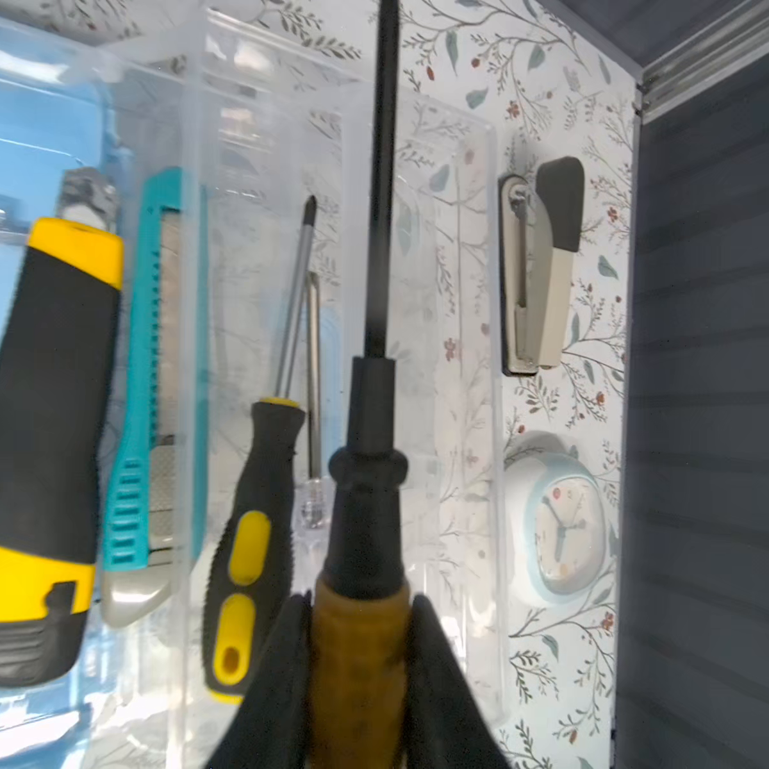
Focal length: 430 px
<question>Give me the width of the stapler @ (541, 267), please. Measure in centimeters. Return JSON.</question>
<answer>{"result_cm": 5.4}</answer>
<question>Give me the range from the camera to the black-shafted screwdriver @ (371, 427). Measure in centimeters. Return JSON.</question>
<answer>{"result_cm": 8.3}</answer>
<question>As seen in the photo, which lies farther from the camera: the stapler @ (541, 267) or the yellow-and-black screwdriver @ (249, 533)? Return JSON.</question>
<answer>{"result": "stapler"}</answer>
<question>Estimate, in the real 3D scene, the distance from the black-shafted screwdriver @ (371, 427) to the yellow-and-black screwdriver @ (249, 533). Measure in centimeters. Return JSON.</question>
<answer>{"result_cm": 7.0}</answer>
